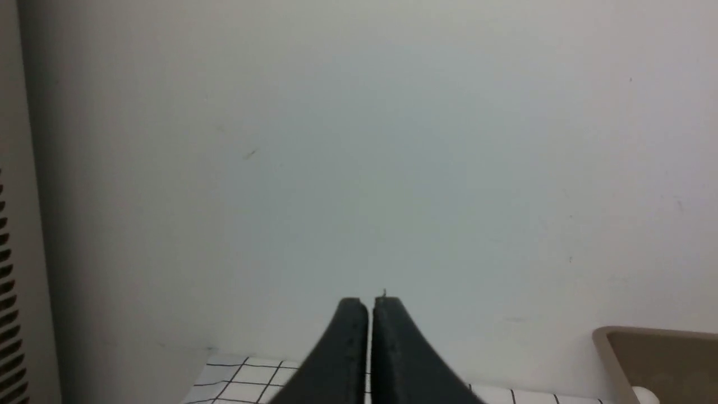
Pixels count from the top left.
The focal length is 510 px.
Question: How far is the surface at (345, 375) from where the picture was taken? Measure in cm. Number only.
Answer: 8.1

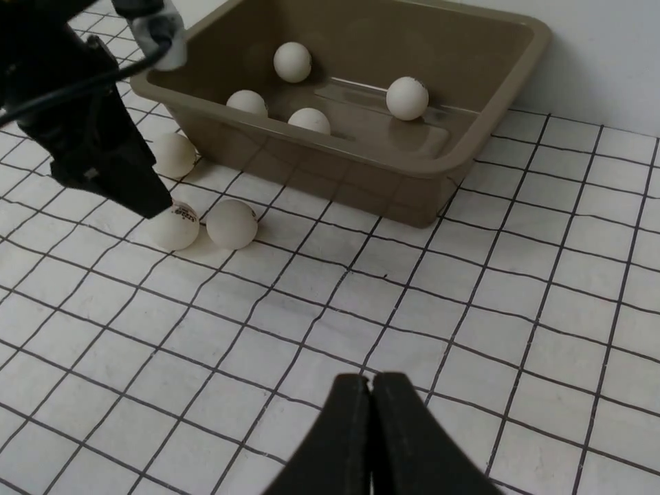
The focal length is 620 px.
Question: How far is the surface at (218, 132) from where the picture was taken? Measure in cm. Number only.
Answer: 54.4

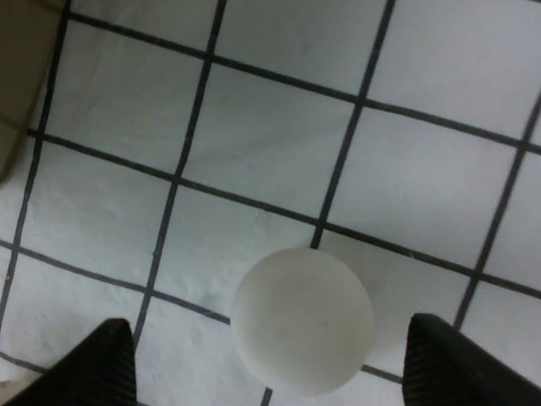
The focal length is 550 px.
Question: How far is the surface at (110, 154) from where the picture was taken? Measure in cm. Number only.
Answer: 18.7

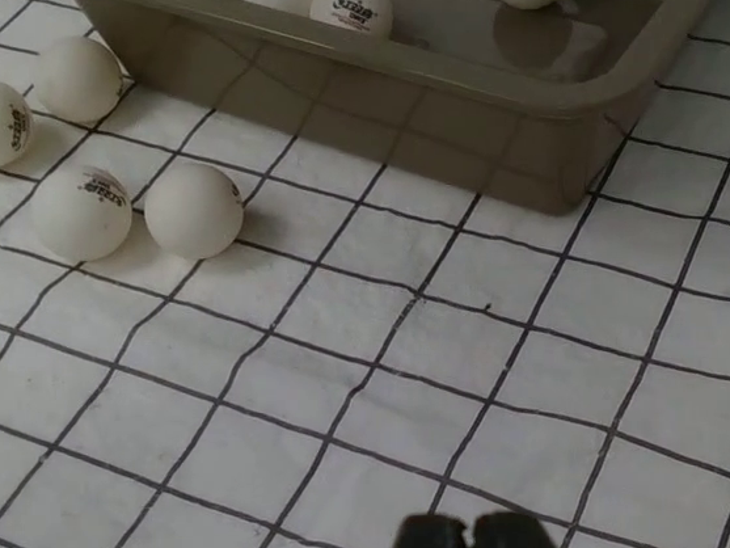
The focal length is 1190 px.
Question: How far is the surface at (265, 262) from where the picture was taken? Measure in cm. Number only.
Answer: 51.7

